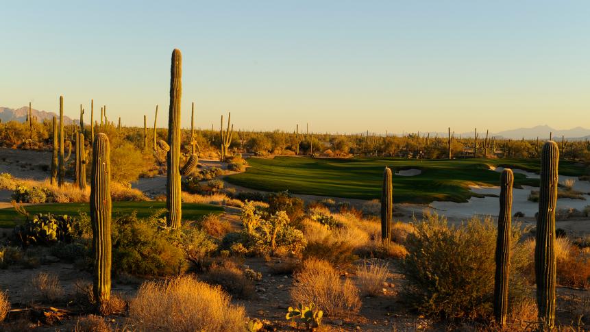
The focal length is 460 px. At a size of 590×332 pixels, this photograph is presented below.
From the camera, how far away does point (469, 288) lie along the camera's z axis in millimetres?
8289

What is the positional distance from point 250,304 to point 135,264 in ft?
10.5

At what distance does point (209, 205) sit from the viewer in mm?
20797

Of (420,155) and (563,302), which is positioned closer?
(563,302)

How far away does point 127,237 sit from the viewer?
409 inches

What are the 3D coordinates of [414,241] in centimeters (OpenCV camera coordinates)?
(238, 151, 911)

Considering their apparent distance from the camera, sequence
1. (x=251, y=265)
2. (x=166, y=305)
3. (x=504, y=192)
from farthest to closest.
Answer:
(x=251, y=265), (x=504, y=192), (x=166, y=305)

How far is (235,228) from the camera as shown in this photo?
1695 centimetres

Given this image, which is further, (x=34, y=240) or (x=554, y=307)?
(x=34, y=240)

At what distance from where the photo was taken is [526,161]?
55281 mm

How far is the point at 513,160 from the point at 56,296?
189ft

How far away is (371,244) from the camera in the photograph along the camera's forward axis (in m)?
15.0

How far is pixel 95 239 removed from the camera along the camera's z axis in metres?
7.92

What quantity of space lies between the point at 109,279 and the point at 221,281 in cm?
235

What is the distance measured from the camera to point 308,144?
74.3 m

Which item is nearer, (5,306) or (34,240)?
(5,306)

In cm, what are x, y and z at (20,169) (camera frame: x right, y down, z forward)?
(-2355, 29, 3931)

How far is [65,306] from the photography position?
7.94m

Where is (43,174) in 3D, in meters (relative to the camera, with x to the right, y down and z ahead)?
(-20.87, 0.68, 38.06)

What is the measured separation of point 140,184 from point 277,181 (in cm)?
1018

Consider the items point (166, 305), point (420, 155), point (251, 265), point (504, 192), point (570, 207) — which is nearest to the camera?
point (166, 305)

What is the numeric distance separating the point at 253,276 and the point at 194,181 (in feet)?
69.0

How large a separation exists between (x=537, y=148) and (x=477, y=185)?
41.3 meters
